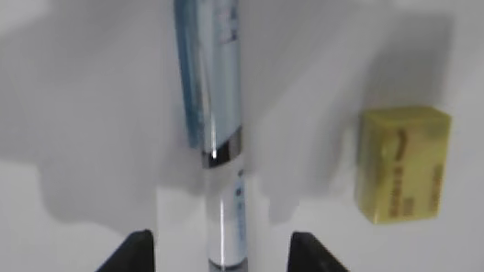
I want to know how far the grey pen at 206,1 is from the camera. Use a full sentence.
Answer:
From the lens, the grey pen at 206,1 is about 109 millimetres away.
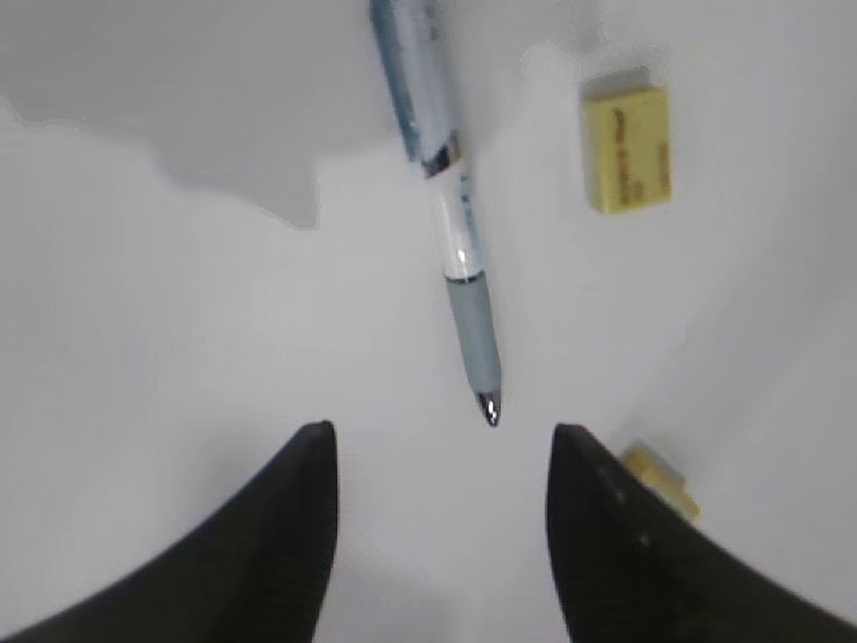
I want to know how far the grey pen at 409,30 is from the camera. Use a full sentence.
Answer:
From the lens, the grey pen at 409,30 is about 166 millimetres away.
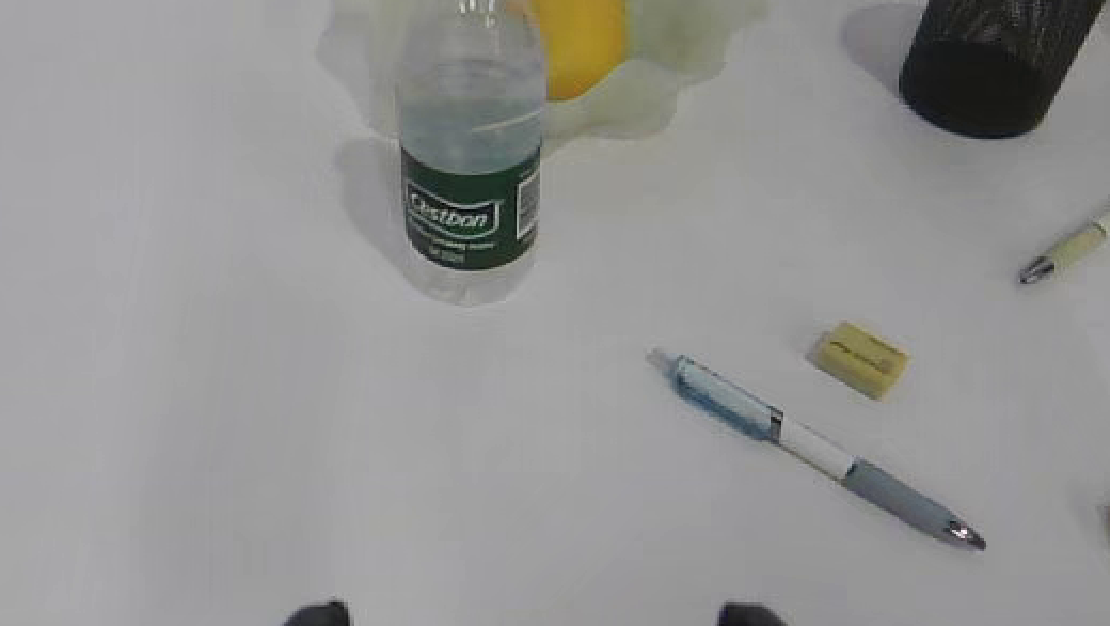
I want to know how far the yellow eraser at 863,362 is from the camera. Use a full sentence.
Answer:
From the lens, the yellow eraser at 863,362 is about 445 millimetres away.
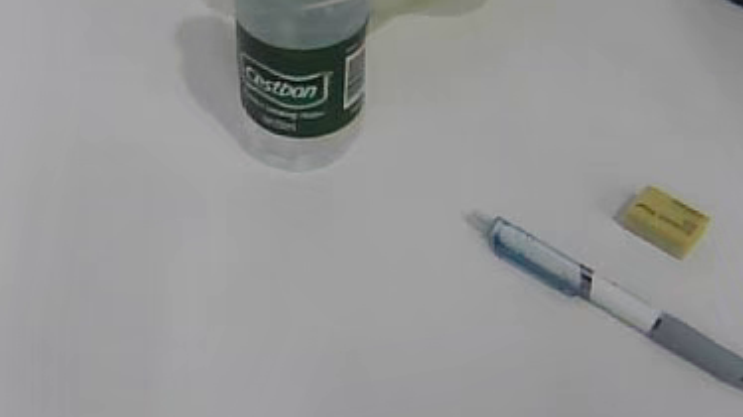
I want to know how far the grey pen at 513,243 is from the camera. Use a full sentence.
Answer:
From the lens, the grey pen at 513,243 is about 440 millimetres away.
